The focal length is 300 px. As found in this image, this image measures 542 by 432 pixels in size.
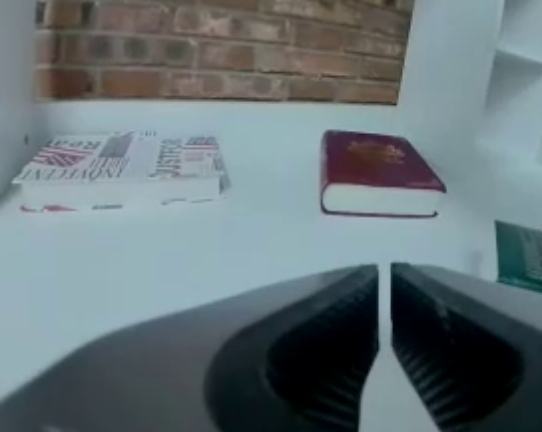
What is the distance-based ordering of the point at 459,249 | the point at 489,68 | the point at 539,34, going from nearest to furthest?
the point at 459,249 < the point at 489,68 < the point at 539,34

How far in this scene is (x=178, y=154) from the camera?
0.436 m

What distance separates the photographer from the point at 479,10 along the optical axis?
331 mm

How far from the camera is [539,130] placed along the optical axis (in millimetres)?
487

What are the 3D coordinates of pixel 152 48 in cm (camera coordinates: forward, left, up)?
(51.1, 23.5, 28.4)

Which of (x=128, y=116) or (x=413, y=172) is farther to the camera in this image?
(x=128, y=116)

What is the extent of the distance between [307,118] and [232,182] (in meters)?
0.227

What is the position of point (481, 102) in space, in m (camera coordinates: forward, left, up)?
(0.388, -0.342, 0.176)

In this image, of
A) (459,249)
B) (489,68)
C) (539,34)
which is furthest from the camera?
(539,34)

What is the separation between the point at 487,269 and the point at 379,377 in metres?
0.178

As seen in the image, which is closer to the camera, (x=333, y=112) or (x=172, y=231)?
(x=172, y=231)

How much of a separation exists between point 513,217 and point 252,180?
1.294ft

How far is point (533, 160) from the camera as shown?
1.751 feet

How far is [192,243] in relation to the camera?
1.097ft

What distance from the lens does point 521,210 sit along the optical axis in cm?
36.9

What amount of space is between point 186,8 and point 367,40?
0.399 metres

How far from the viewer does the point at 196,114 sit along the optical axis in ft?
1.722

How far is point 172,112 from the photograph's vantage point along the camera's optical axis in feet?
1.685

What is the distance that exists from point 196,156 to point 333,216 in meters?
0.206

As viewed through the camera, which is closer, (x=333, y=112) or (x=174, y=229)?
(x=174, y=229)

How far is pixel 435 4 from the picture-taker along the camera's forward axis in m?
0.418

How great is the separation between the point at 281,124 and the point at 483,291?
1.752 feet

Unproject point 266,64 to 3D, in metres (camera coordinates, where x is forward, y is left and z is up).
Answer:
(0.571, 0.024, 0.299)
